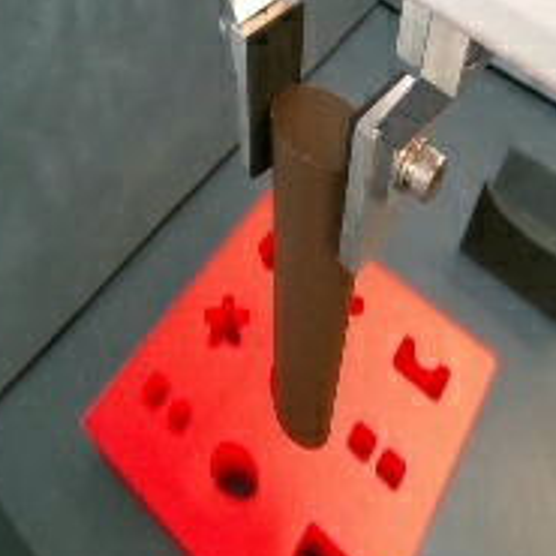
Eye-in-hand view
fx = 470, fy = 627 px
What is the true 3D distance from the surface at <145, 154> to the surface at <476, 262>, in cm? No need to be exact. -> Somewhere around 34 centimeters.
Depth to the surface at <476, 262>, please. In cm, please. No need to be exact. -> Its depth is about 48 centimeters.
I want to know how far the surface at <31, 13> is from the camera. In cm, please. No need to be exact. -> Roughly 41 centimeters.
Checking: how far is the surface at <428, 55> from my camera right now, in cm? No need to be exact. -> About 11 centimeters from the camera.
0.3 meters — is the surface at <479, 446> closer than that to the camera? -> No
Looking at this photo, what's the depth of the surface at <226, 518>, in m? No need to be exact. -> Somewhere near 0.32 meters.
